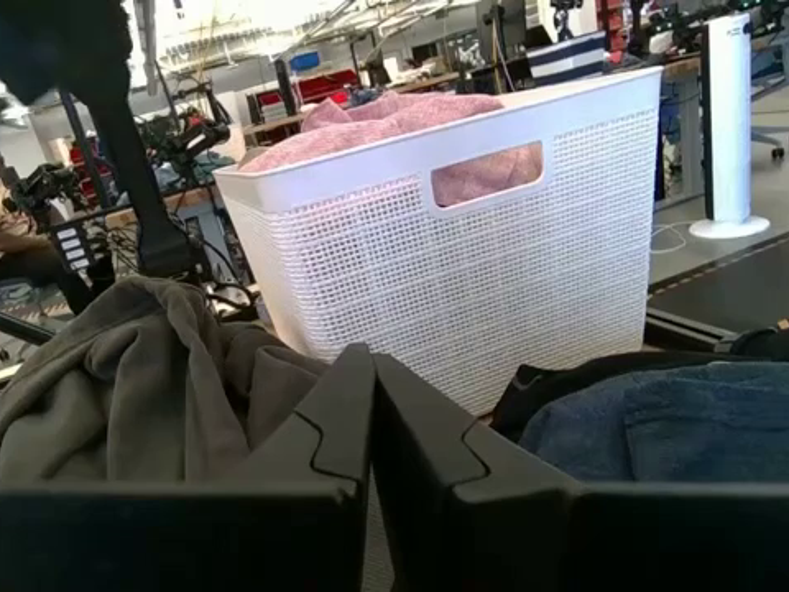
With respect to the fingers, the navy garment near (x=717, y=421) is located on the right.
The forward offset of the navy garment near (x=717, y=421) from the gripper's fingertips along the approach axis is 7.9 centimetres.
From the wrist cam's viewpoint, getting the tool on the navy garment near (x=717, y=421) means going down.
